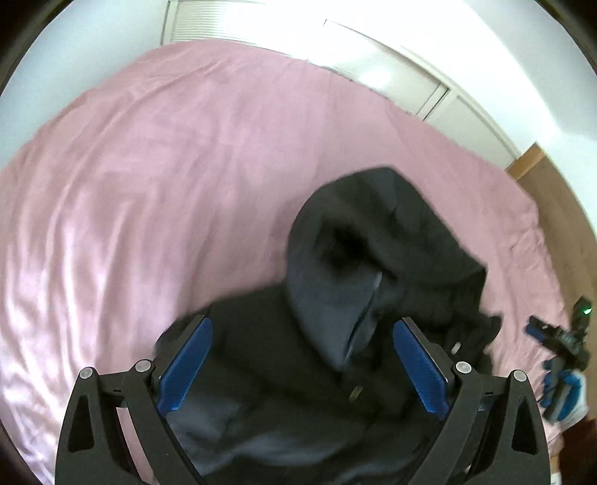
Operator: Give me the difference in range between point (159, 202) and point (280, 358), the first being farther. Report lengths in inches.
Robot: Around 1.9 in
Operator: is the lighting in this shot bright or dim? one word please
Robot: bright
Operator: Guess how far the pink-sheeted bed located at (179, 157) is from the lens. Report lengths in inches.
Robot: Around 10.8 in
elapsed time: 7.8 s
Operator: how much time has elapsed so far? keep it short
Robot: 7.8 seconds
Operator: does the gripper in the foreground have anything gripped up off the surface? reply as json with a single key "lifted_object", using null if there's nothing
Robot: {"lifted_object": null}
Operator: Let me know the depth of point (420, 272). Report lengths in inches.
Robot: Around 11.1 in
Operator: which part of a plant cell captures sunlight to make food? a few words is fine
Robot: the chloroplasts
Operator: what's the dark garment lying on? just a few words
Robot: a shiny pink bed sheet
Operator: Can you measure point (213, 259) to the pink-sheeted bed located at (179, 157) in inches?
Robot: Around 6.6 in
